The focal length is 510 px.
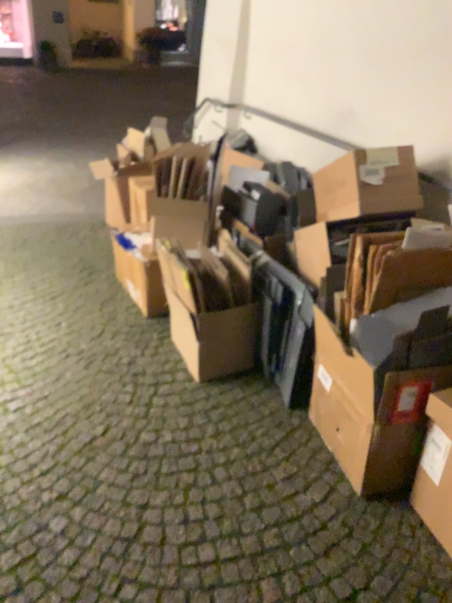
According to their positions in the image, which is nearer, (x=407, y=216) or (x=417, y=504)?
(x=417, y=504)

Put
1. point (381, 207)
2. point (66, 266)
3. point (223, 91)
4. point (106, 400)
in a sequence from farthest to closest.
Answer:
1. point (223, 91)
2. point (66, 266)
3. point (106, 400)
4. point (381, 207)

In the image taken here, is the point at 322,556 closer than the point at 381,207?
Yes

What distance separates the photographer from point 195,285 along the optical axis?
2.01m

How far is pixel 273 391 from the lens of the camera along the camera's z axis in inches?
85.2

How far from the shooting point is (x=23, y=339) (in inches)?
95.8

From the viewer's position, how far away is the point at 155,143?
358 cm

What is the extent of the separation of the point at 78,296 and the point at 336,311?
64.8 inches

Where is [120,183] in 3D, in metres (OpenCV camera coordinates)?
(-0.73, -0.77, 3.50)

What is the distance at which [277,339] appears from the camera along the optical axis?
2.07m

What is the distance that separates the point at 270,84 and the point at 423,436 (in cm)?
248

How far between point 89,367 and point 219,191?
3.75 ft

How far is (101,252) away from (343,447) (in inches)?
89.7

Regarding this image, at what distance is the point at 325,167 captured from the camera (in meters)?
2.06

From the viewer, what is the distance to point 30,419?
6.30 feet

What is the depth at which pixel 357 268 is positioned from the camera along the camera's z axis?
1564 mm

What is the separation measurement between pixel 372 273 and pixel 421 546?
83 centimetres

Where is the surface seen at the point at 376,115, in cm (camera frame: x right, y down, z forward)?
(69, -82, 231)

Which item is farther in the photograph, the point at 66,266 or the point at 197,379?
the point at 66,266

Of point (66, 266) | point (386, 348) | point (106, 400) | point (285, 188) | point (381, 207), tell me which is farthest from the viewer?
point (66, 266)

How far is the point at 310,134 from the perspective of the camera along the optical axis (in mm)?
2887

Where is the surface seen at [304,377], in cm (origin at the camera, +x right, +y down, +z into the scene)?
(34, 35, 219)

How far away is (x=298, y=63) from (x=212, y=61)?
118 cm
